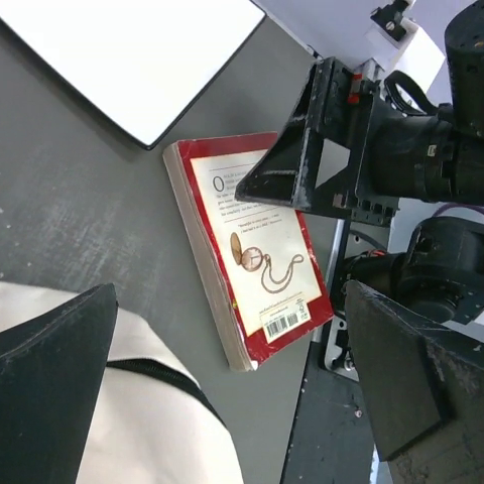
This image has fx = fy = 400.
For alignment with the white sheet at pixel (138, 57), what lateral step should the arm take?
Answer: Should be 7.6 cm to the left.
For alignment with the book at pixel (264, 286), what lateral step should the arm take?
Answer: Should be 3.3 cm to the right.
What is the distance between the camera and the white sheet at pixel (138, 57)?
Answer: I'd say 32.6 cm.
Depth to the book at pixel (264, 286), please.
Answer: It's 35.4 cm away.
